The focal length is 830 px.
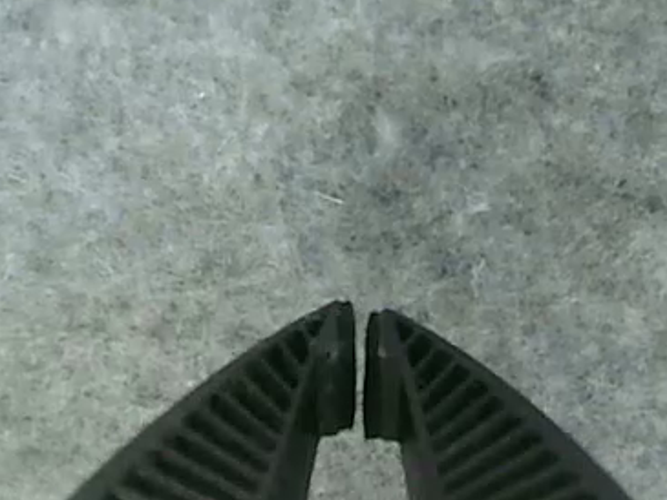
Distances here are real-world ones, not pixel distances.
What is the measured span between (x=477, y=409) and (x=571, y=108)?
0.209ft

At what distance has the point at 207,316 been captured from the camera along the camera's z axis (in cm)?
15.0

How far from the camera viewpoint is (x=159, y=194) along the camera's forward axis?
0.485 ft

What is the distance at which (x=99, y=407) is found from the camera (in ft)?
0.50

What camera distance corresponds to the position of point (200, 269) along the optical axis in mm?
149

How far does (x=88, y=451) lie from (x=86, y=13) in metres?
0.08

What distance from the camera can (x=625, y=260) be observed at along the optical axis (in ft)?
0.48

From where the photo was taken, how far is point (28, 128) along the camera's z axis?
147 millimetres

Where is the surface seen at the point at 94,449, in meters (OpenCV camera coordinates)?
(-0.042, 0.035, 0.154)

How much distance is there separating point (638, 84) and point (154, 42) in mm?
86

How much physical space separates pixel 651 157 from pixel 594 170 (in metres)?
0.01

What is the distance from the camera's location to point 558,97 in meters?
0.14

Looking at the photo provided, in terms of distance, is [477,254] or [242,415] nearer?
[242,415]

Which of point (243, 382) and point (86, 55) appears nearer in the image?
point (243, 382)

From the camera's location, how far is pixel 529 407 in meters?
0.10

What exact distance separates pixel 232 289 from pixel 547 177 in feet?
0.20

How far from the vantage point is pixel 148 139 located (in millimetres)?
147

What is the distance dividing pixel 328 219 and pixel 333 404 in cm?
3.8

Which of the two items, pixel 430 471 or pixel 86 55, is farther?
pixel 86 55

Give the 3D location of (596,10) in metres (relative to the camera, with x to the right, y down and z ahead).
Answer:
(0.046, -0.042, 0.141)

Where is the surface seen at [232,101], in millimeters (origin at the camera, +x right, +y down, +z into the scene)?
(-18, -26, 145)
